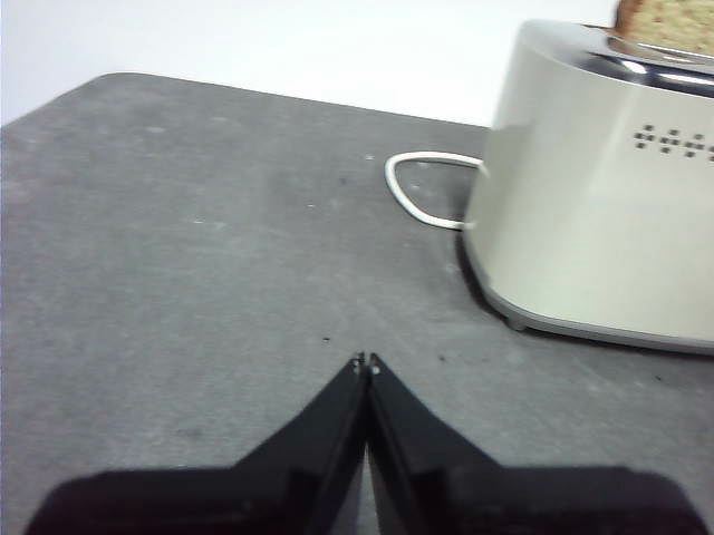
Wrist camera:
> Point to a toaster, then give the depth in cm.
(604,200), 28.5cm
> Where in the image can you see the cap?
I'd need a view that shows the cap, and this one doesn't.
